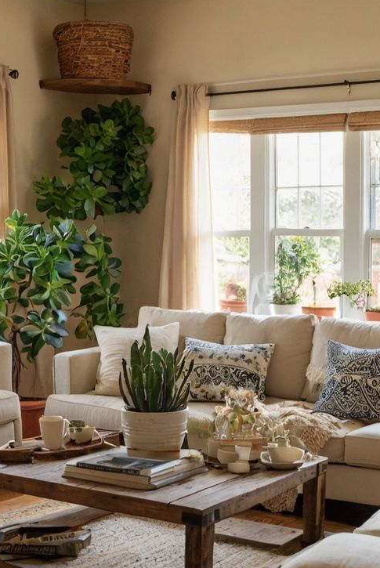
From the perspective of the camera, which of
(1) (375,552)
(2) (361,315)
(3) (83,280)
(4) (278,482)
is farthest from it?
(3) (83,280)

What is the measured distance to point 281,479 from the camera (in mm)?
3148

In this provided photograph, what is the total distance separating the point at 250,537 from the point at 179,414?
66 centimetres

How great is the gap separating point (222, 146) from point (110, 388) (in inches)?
84.1

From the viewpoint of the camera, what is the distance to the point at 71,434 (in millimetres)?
3507

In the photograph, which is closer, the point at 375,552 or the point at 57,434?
the point at 375,552

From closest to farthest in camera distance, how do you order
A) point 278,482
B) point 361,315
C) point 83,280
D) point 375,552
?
point 375,552 → point 278,482 → point 361,315 → point 83,280

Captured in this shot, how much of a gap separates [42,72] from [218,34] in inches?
50.2

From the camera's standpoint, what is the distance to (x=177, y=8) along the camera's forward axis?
613cm

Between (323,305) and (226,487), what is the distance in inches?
113

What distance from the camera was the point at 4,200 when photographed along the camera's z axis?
5.76 m

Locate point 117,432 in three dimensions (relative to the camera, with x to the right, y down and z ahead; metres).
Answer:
(-0.32, 0.66, 3.96)

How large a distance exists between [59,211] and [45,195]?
0.15 metres

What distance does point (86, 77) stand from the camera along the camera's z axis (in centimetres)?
585

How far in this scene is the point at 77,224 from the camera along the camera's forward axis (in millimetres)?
6466

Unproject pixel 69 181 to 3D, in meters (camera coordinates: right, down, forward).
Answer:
(-0.89, -0.75, 6.49)

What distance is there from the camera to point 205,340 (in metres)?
5.03

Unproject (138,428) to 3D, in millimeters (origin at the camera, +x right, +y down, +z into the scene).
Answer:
(-187, 520, 3214)

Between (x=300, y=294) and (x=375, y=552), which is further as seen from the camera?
(x=300, y=294)

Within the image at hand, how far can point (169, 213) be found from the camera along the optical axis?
6083 millimetres

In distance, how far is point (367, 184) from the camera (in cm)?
561

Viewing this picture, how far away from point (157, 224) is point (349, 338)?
2.11 meters

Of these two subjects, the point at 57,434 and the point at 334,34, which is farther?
the point at 334,34
